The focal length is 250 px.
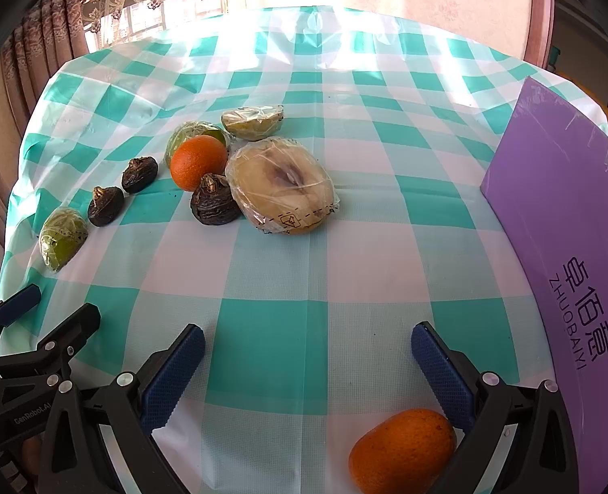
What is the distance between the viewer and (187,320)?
0.117 meters

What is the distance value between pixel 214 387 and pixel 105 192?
0.596 feet

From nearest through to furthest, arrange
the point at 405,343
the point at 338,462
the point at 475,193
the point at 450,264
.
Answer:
1. the point at 338,462
2. the point at 405,343
3. the point at 450,264
4. the point at 475,193

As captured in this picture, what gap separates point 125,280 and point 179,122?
0.258 m

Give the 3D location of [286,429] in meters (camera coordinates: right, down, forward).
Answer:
(-0.008, 0.077, 0.085)

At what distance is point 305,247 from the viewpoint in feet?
0.473

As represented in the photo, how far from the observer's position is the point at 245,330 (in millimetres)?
114

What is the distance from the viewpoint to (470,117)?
30.7 centimetres

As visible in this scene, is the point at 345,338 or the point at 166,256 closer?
the point at 345,338

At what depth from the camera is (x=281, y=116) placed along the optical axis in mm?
199

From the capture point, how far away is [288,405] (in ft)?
0.301

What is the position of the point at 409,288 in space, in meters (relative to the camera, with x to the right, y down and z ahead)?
(0.058, 0.022, 0.126)

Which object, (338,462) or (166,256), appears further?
(166,256)

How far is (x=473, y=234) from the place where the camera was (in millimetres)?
149

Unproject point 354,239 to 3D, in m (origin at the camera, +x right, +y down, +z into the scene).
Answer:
(0.030, -0.004, 0.147)

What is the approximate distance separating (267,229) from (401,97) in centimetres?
35.1

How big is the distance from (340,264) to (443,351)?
0.074 m

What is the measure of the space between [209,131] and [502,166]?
244 millimetres

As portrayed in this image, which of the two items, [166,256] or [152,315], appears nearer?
[152,315]

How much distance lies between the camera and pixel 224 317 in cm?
11.8

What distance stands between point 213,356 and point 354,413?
71 mm

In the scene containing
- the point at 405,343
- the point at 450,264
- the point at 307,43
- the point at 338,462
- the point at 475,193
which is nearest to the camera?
the point at 338,462

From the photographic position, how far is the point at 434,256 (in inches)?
5.44
